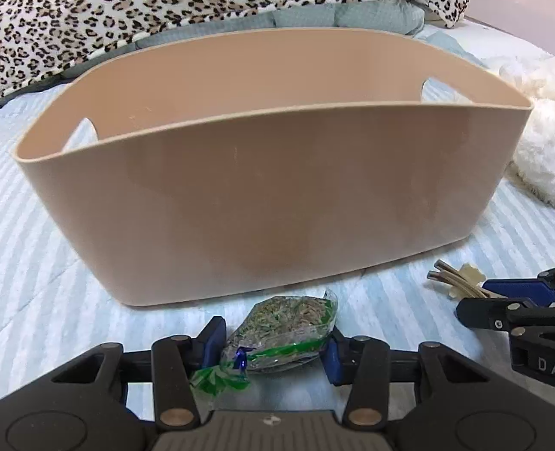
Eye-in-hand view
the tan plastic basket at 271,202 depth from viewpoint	129 millimetres
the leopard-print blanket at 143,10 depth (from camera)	485 millimetres
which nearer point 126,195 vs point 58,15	Point 126,195
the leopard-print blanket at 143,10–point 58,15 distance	190 millimetres
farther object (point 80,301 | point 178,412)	Point 80,301
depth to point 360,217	151 millimetres
